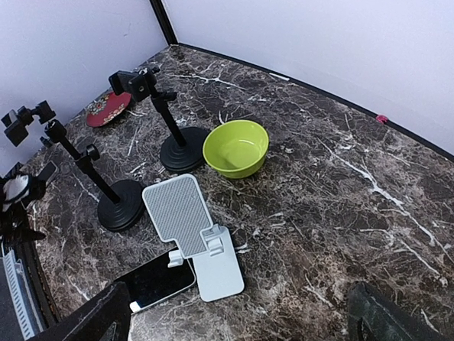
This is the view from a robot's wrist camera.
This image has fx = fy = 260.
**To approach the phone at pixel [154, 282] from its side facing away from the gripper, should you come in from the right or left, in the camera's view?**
left

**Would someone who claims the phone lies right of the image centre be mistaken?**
yes

